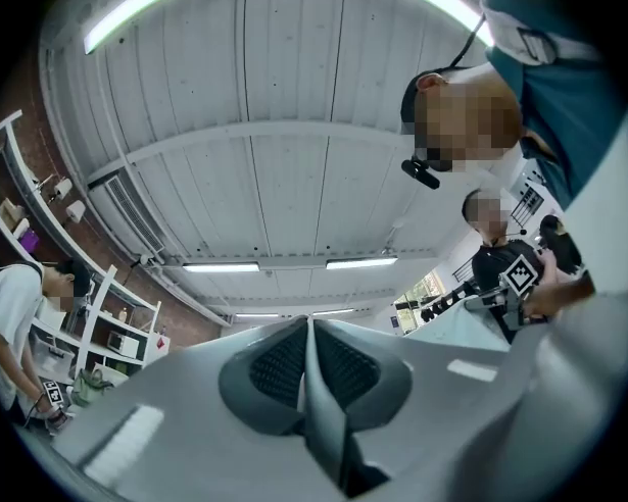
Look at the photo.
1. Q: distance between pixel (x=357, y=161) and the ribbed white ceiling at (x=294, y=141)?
0.696 m
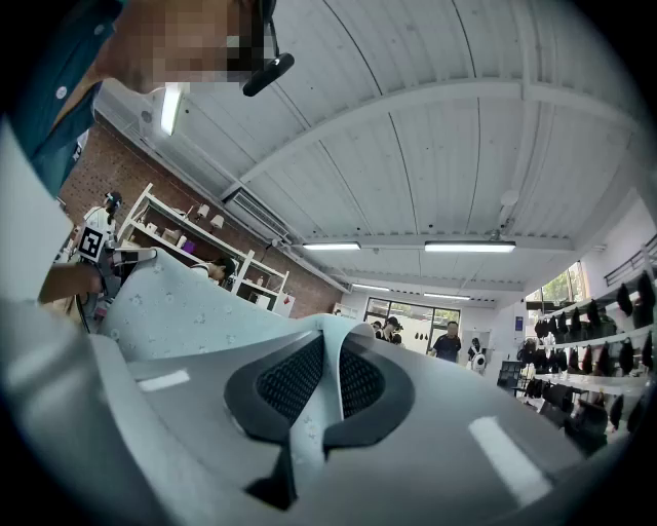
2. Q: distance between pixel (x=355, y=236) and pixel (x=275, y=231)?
1.655 m
